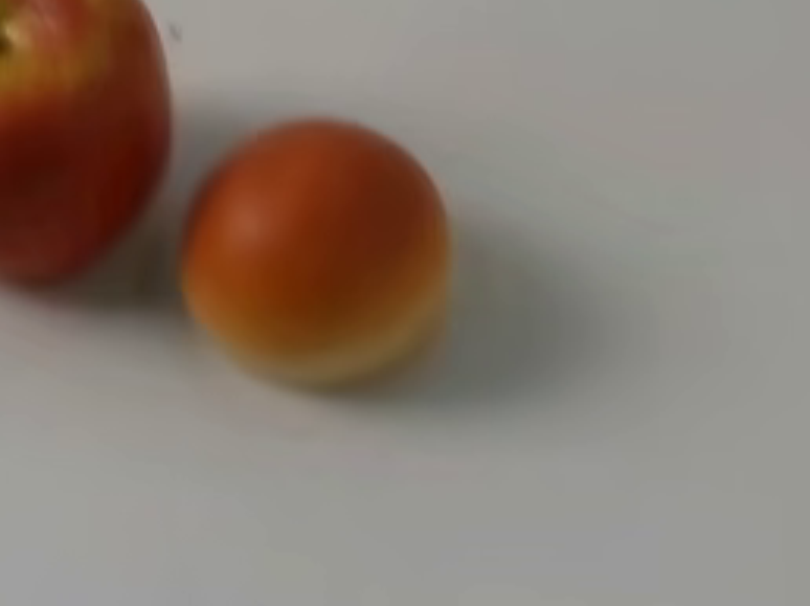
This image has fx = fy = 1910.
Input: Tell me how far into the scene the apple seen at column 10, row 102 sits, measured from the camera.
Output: That's 43.9 centimeters.
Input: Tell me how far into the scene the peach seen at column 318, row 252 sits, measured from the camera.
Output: That's 43.2 centimeters.
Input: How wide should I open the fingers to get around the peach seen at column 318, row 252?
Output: That'd be about 6.3 centimeters.
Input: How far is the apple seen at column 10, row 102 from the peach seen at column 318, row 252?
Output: roughly 7.9 centimeters
